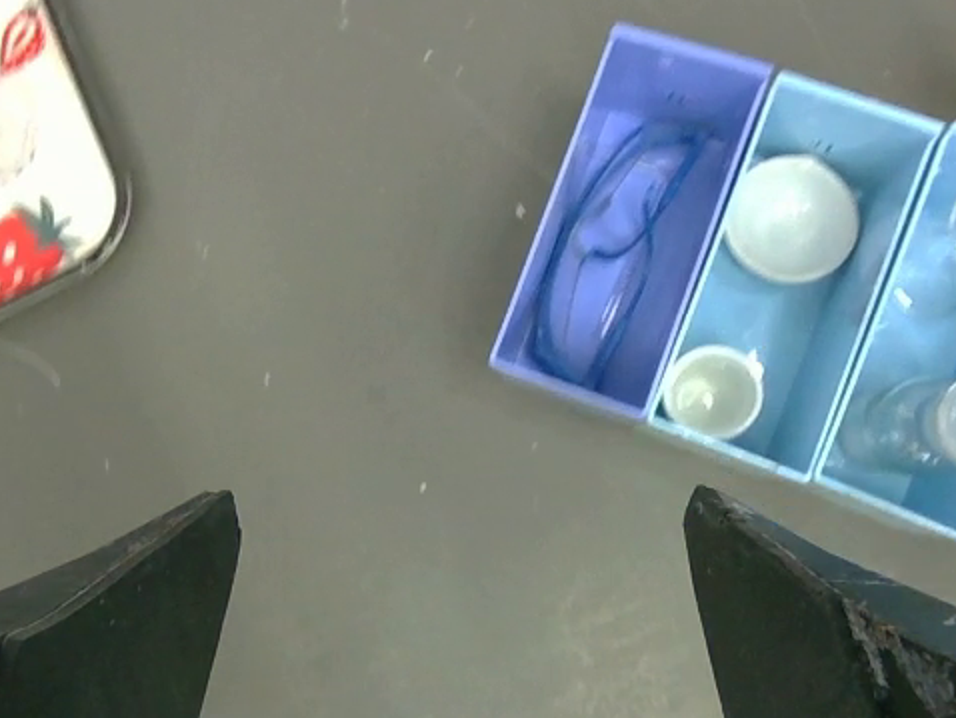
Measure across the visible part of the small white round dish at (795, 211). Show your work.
Actual span: about 6.7 cm
Edges: (745, 267), (837, 175)
Apparent span = sqrt((837 - 745)^2 + (267 - 175)^2) = 130 px
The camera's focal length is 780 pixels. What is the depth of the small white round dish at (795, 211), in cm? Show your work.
Distance from the camera = focal length * actual span / apparent span = 780 * 6.7 / 130 = 40.2 cm
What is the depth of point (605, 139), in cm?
42.8
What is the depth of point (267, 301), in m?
0.443
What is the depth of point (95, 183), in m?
0.454
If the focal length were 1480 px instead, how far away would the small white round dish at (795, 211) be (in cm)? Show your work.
Distance from the camera = focal length * actual span / apparent span = 1480 * 6.7 / 130 = 76.3 cm
